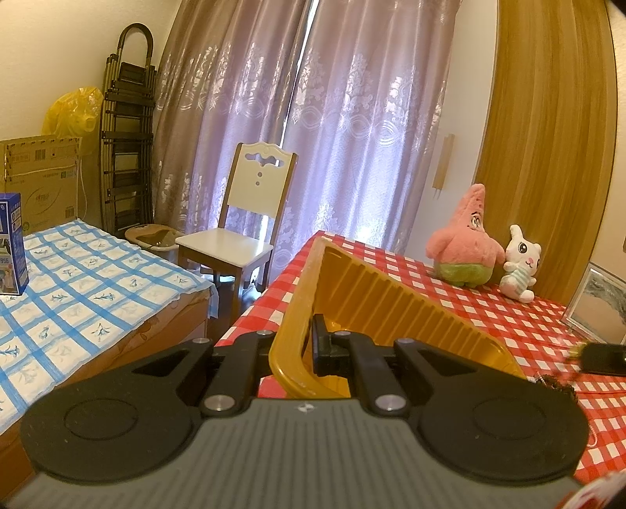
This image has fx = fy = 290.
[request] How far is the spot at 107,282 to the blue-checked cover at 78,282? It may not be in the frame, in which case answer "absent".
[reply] I get 97mm.
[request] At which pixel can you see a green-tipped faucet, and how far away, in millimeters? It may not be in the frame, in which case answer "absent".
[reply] absent
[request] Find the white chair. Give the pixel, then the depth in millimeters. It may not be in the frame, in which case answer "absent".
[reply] 243,227, 1712mm
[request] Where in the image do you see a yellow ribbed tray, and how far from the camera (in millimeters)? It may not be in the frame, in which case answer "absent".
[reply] 376,298, 272mm
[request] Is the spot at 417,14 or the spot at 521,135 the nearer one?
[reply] That would be the spot at 521,135.
